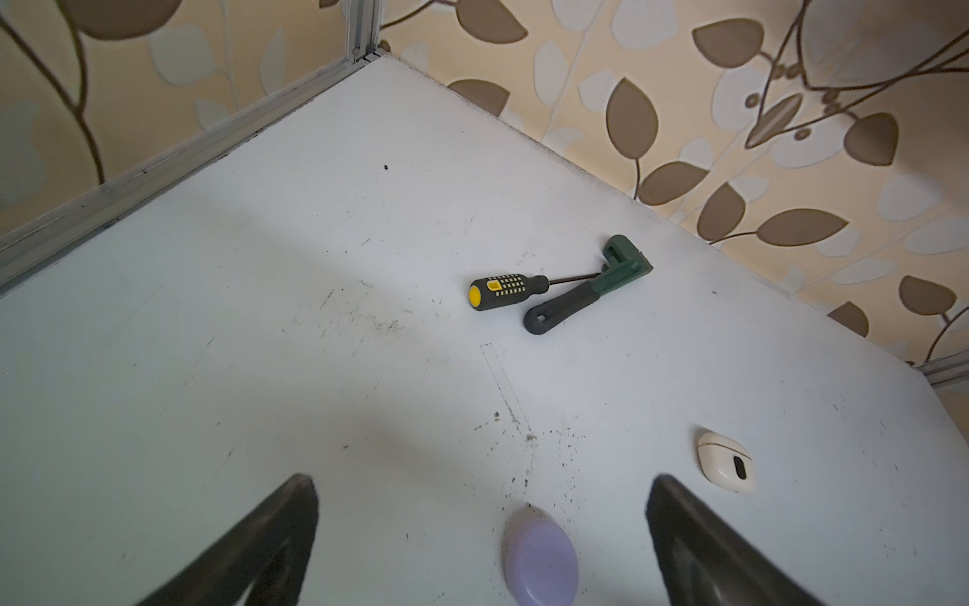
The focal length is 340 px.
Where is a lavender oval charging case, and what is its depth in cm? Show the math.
Location: (540, 558)
Edge pixels: (504, 562), (578, 562)
Size in the image = 578 - 504 = 74 px
True size ≈ 4.9 cm
Depth = focal length * true size / size in the image = 340 * 4.9 / 74 = 22.5 cm
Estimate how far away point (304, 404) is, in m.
0.23
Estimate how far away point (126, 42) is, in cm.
26.4
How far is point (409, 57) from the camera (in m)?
0.55
